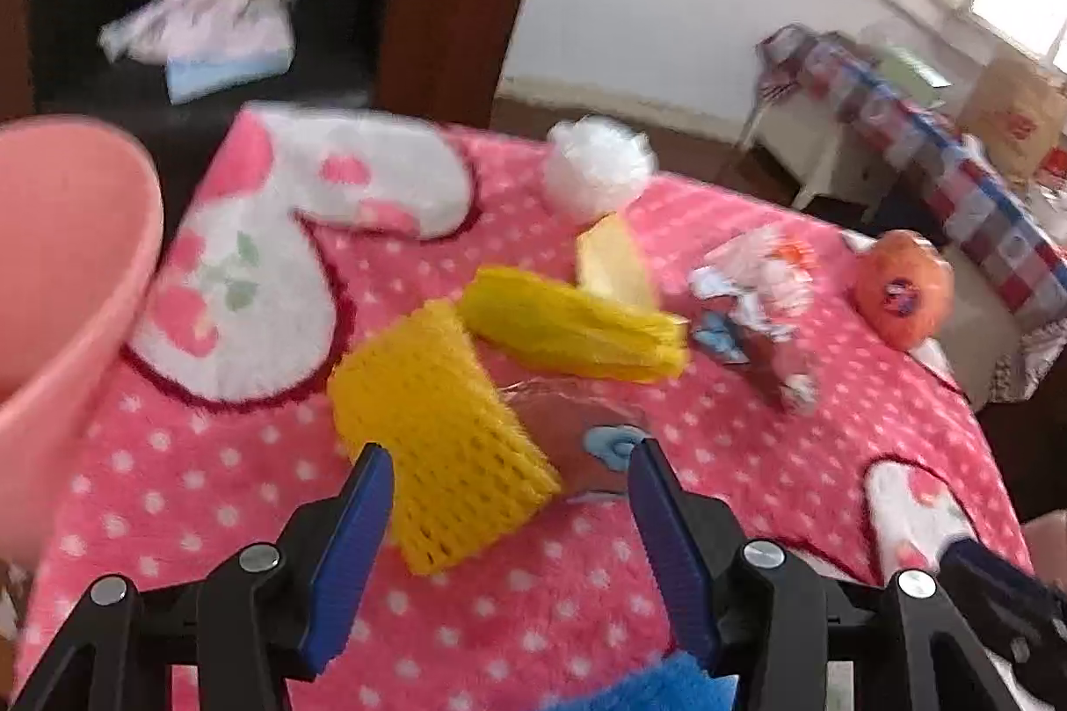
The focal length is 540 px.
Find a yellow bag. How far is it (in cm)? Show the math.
Position in the image: (550, 325)
Opposite edges: (460, 299), (684, 366)
Size in the image = √((684 − 460)² + (366 − 299)²) = 234 px
True size ≈ 9.7 cm
Distance = focal length × true size / size in the image = 540 × 9.7 / 234 = 22.4 cm
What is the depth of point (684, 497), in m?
0.094
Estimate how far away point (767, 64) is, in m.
1.597
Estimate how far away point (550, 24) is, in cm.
141.2
